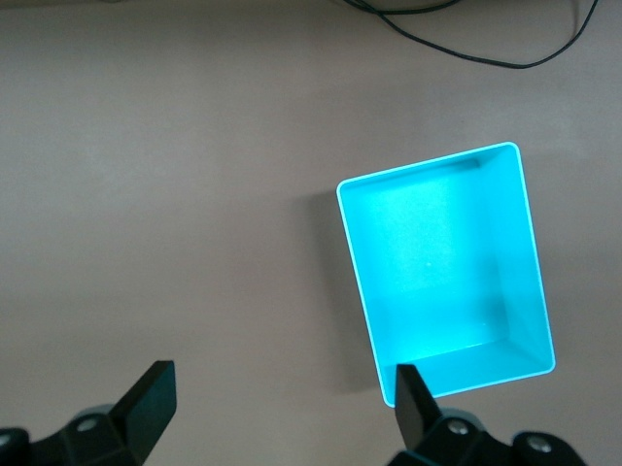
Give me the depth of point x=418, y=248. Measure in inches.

Looks like 23.3 inches.

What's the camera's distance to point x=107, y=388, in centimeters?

Looks like 61.8 centimeters.

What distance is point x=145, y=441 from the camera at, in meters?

It's 0.123 meters away.

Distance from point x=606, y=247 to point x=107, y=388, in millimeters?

Looks like 843 millimeters.

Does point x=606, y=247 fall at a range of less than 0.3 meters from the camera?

No

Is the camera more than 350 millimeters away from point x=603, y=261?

Yes

